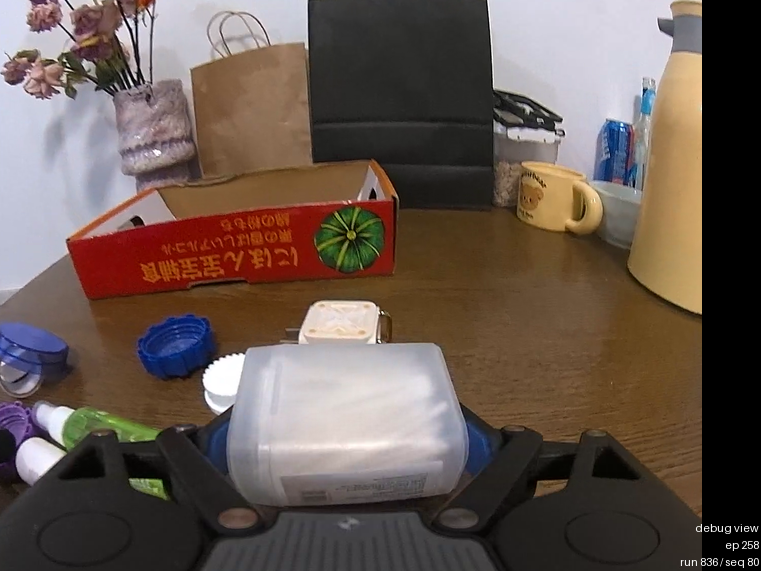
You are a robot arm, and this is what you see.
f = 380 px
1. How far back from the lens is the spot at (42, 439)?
The camera is separated from the spot at (42, 439) by 139 mm.
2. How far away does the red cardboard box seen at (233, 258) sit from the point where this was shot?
The photo places the red cardboard box seen at (233, 258) at a depth of 319 mm.
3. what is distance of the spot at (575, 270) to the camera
Looking through the camera, the spot at (575, 270) is about 336 mm away.
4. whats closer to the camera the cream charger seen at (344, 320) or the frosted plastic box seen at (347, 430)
From the camera's viewpoint, the closer of the cream charger seen at (344, 320) and the frosted plastic box seen at (347, 430) is the frosted plastic box.
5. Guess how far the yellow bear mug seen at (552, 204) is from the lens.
The distance from the camera to the yellow bear mug seen at (552, 204) comes out to 427 mm.
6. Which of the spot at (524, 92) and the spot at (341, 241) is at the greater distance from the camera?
When the spot at (524, 92) and the spot at (341, 241) are compared by camera distance, the farther is the spot at (524, 92).
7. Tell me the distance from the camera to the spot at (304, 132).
Along the camera's viewing axis, the spot at (304, 132) is 537 mm out.
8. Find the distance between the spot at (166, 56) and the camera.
Relative to the camera, the spot at (166, 56) sits at a depth of 540 mm.
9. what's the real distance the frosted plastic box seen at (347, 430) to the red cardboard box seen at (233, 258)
Measured point to point, the frosted plastic box seen at (347, 430) and the red cardboard box seen at (233, 258) are 243 mm apart.
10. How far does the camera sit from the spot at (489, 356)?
Along the camera's viewing axis, the spot at (489, 356) is 226 mm out.
